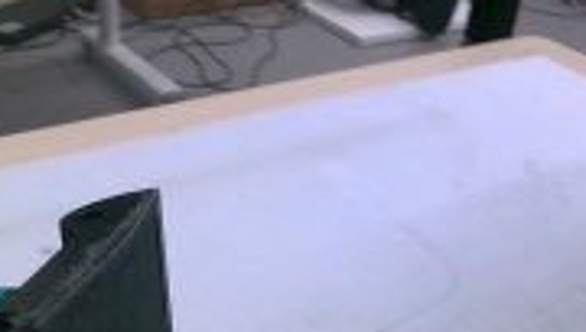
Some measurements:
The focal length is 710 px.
> For the log: distance between point x=76, y=69 and point x=353, y=105?
(a) 173 cm (b) 105 cm
(a) 173 cm
> Estimate the real-world distance between point x=53, y=73 and point x=60, y=122.
(a) 60 cm (b) 30 cm (c) 15 cm
(b) 30 cm
> Find the distance between point x=574, y=187 and point x=545, y=314.
(a) 9 cm (b) 15 cm
(b) 15 cm
> How much farther from the camera is point x=353, y=105 than point x=574, y=187?
(a) 8 cm (b) 13 cm
(a) 8 cm
